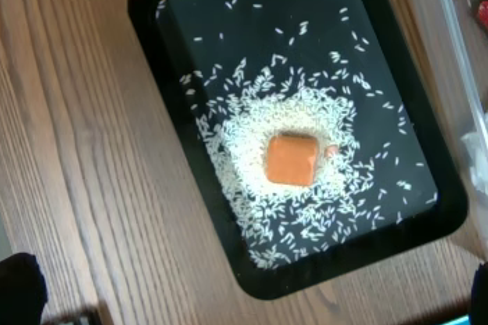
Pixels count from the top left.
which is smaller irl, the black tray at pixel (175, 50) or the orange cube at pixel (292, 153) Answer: orange cube
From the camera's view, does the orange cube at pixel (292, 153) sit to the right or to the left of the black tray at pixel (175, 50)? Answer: right
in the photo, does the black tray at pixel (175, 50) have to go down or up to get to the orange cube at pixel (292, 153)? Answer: down
